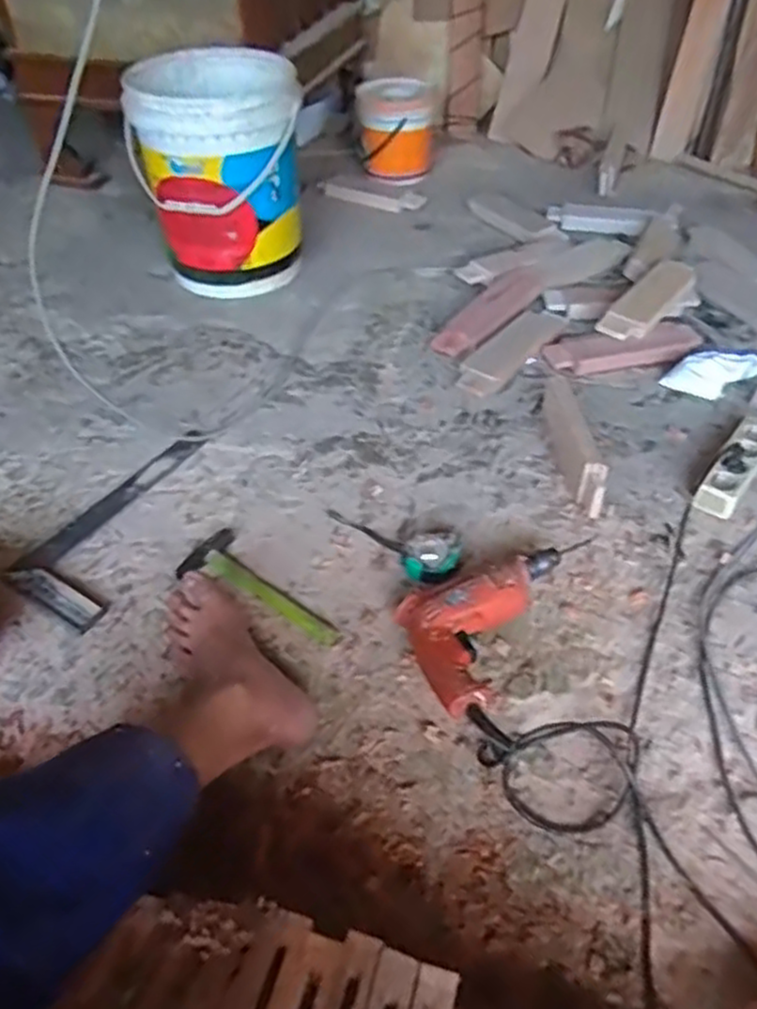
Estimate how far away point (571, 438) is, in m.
1.06
